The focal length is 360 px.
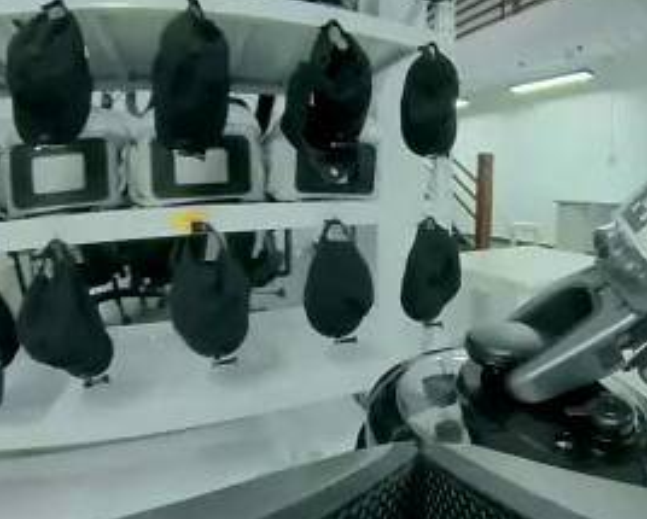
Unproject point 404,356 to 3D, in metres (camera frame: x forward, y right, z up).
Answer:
(0.970, 0.217, -0.269)

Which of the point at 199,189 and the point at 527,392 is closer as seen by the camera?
the point at 527,392

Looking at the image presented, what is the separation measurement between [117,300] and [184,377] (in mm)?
2073

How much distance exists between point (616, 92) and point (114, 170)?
4460mm

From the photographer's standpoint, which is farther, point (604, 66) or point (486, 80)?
point (486, 80)

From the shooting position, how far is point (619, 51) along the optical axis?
2.795m

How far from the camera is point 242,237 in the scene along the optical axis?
1.367 meters

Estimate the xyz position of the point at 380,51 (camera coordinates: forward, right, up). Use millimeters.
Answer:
(851, 124, 529)

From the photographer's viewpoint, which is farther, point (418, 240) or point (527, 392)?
point (418, 240)

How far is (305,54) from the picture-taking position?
0.898m

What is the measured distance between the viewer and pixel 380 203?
2.652 ft

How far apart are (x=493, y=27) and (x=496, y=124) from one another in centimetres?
143.1

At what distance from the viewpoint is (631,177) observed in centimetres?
289.7

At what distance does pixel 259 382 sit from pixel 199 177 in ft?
1.632

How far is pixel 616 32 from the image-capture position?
100.58 inches

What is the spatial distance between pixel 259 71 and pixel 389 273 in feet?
2.553

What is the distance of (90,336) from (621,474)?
2.406 ft

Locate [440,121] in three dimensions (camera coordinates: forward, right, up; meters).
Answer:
(0.758, 0.252, 0.313)

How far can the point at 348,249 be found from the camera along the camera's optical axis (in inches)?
28.91

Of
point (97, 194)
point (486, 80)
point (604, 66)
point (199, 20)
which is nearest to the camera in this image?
point (199, 20)

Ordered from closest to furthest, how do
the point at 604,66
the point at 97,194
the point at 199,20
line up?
the point at 199,20
the point at 97,194
the point at 604,66

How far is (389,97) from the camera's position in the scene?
3.370 feet

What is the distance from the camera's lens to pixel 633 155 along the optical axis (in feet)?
9.364
